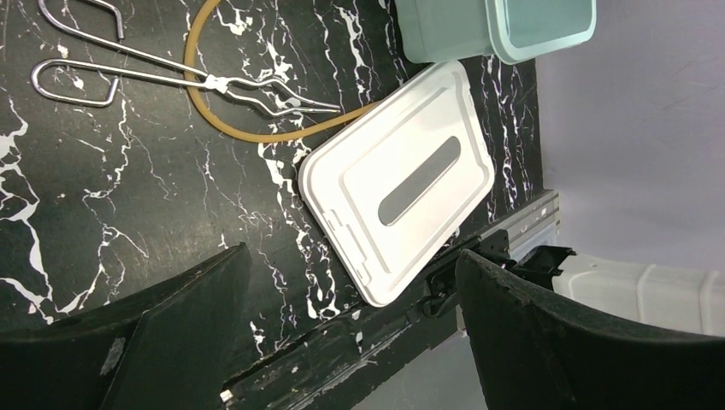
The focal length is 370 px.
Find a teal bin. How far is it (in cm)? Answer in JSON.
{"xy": [517, 26], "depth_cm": 49.7}
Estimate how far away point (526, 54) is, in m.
0.353
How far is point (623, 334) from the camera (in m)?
0.062
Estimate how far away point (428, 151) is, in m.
0.470
